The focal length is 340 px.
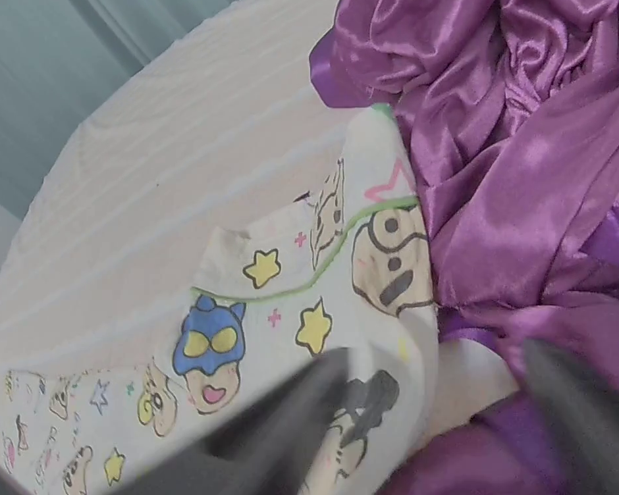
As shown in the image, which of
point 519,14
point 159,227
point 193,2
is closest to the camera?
point 519,14

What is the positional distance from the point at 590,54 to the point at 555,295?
0.08 metres

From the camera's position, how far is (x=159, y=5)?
1.12 metres

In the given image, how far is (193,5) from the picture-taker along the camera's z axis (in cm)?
112.6

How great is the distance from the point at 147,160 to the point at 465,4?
1.350 ft

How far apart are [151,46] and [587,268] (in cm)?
161.4

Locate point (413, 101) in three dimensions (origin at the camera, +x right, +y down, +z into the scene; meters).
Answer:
(0.040, -0.058, 0.123)

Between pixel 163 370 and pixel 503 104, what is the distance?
0.20 meters

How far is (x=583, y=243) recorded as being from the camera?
73 mm

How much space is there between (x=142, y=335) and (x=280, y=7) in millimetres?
519

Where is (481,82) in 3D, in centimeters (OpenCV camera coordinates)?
(6.1, -6.0, 10.5)

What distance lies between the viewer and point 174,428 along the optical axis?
16.3 cm

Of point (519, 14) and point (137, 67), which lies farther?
point (137, 67)

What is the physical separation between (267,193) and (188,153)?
0.17m

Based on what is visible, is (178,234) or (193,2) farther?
(193,2)

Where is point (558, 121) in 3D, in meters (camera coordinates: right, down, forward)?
(0.074, -0.037, 0.079)

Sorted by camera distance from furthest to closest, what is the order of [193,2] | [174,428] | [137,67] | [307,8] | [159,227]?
[137,67], [193,2], [307,8], [159,227], [174,428]

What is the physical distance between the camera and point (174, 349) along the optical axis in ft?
0.57

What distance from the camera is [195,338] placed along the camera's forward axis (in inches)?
6.61

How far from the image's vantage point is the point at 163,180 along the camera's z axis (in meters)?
0.35

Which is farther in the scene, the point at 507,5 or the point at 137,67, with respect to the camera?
the point at 137,67

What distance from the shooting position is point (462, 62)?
106 millimetres

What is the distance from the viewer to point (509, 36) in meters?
0.09
